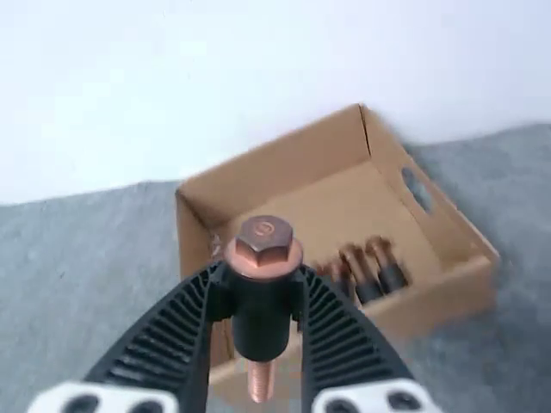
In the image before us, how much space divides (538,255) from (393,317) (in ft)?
0.431

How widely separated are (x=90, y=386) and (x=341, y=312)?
59 millimetres

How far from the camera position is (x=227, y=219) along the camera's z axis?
397 mm

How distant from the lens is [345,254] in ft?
1.041

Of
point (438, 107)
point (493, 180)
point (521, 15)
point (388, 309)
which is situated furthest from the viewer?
point (438, 107)

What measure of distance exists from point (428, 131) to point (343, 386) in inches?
13.65

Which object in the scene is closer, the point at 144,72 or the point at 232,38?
the point at 232,38

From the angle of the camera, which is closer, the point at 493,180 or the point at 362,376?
the point at 362,376

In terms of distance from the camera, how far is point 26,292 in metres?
0.427

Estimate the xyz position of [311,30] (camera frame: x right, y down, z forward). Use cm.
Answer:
(2.3, -14.7, 32.5)

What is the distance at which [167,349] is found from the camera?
0.288ft

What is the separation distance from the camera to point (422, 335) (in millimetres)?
274

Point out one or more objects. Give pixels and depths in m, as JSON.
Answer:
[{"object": "black sleeve", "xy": [260, 321], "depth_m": 0.117}]

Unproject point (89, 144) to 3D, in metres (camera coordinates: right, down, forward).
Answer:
(-0.224, -0.072, 0.450)

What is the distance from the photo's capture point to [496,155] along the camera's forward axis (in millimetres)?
356

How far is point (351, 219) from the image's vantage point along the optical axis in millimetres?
357

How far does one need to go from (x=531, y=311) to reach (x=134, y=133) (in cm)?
40.1

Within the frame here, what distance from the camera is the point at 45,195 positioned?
1.754 feet
